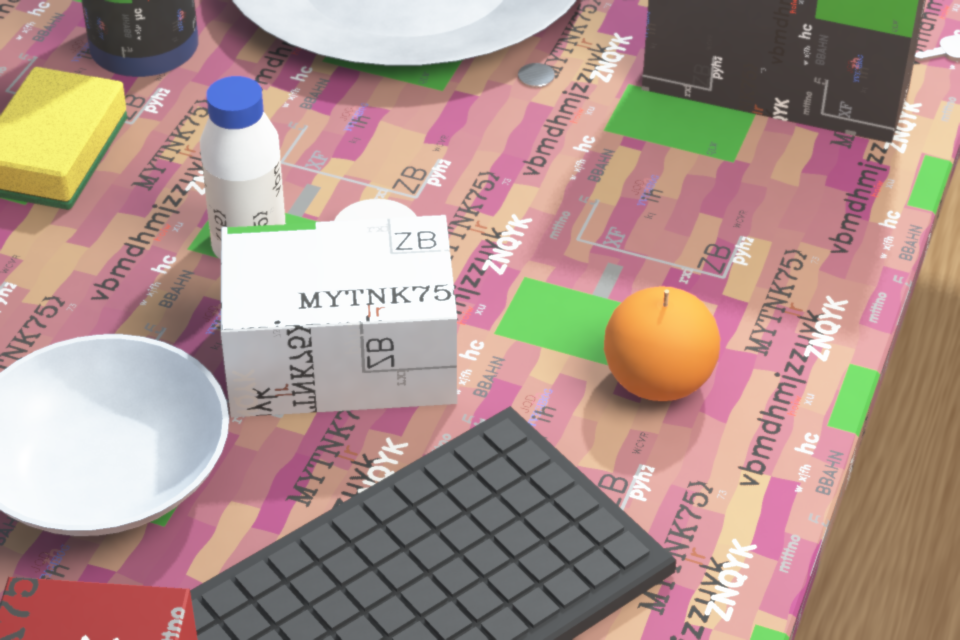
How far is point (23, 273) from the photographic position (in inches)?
46.22

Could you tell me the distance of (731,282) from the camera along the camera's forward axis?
1.171 meters

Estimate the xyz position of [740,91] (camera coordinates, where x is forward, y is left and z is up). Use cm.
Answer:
(126.8, -15.9, 14.0)

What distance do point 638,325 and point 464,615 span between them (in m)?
0.186

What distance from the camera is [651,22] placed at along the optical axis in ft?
4.119

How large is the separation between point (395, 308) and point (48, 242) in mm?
246

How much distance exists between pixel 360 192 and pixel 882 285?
0.307 meters

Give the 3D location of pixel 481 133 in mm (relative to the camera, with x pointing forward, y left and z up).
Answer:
(1263, -1, 113)

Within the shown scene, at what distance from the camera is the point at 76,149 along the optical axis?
1.207 metres

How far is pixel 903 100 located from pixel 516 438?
0.370 m

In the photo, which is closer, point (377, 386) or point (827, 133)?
point (377, 386)

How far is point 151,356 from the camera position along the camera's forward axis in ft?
3.584

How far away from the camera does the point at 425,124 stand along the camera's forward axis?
1269 mm

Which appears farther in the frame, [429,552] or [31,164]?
[31,164]

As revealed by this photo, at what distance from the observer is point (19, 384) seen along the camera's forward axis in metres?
1.080

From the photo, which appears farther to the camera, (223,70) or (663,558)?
(223,70)

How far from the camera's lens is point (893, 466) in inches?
91.16
